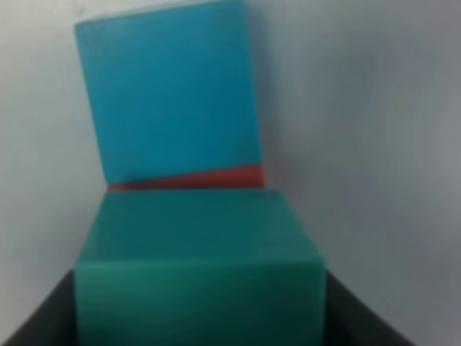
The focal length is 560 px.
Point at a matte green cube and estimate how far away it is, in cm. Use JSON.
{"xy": [201, 283], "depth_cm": 11.5}
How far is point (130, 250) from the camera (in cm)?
11.9
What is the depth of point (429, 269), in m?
0.196
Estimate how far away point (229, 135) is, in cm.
15.2
